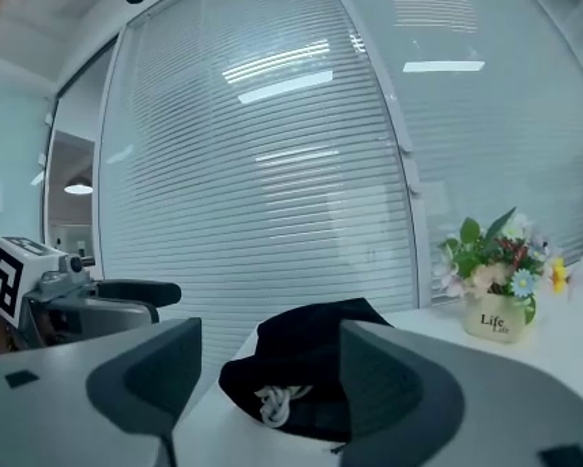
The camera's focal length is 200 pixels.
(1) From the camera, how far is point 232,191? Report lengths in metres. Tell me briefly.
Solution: Seen from the camera, point 232,191 lies at a depth of 0.545 m.
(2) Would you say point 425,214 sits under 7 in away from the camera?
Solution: No.
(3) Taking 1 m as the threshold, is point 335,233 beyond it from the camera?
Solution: No.
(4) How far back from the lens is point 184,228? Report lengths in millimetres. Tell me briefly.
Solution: In camera coordinates, point 184,228 has a depth of 569 mm.
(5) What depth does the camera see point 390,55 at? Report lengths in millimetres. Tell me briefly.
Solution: In camera coordinates, point 390,55 has a depth of 435 mm.
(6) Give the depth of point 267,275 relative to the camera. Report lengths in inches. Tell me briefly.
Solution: Along the camera's viewing axis, point 267,275 is 21.0 in out.
